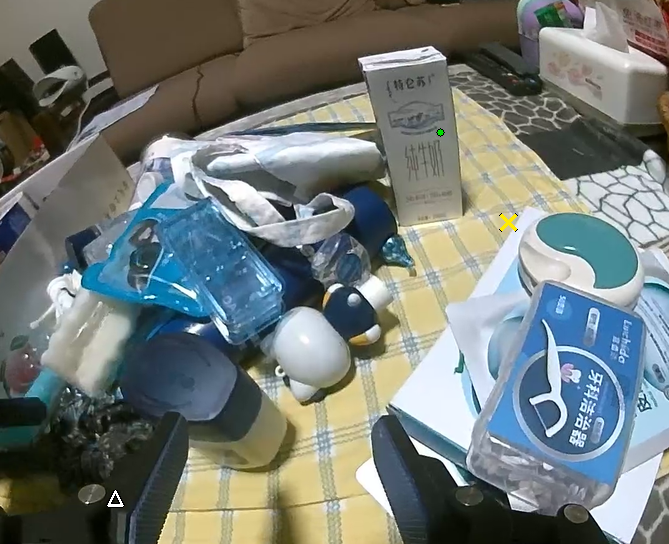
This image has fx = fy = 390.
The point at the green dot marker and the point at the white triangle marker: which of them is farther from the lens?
My answer is the point at the green dot marker.
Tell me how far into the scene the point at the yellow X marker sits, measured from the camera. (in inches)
Somewhere near 10.8 inches.
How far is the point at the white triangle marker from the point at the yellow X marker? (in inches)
Roughly 11.5 inches in a straight line.
